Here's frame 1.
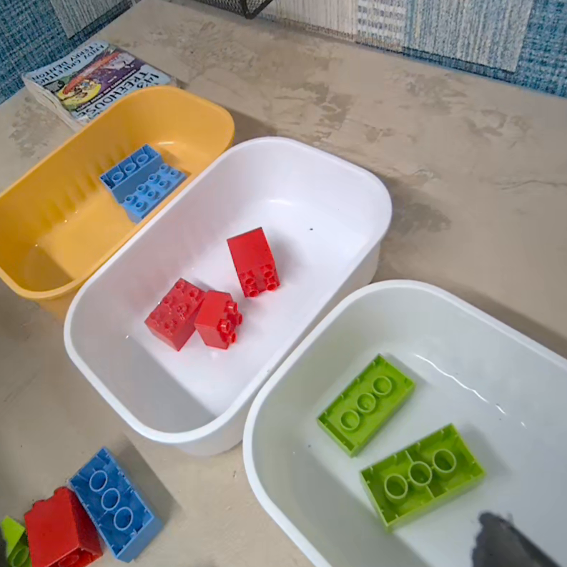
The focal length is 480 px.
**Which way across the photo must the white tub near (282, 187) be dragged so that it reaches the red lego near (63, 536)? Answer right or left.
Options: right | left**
left

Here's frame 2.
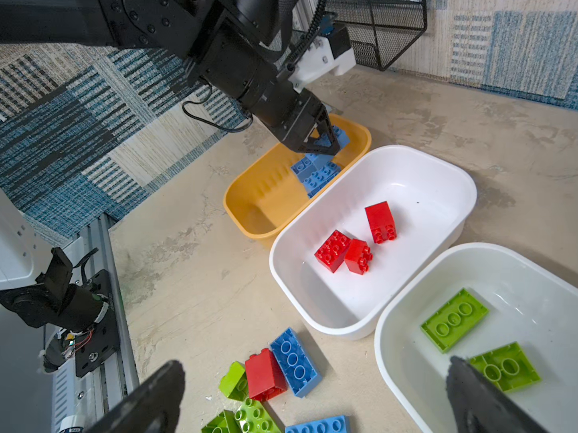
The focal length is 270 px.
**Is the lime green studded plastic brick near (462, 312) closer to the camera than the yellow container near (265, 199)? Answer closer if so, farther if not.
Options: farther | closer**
closer

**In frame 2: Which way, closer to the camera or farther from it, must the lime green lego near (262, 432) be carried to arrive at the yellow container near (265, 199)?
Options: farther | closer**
farther

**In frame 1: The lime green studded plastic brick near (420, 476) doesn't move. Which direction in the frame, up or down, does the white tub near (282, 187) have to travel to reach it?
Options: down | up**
down

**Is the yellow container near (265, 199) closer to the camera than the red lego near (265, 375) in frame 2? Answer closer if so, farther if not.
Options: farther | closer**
farther

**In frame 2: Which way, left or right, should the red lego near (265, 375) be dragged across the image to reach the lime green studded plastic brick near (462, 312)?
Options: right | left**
right

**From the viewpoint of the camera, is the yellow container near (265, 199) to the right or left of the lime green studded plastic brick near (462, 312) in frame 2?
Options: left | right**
left

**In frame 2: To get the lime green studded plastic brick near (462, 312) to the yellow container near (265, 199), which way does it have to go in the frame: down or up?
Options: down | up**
up

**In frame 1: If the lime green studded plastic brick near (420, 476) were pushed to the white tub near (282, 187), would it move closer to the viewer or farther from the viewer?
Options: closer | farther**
farther

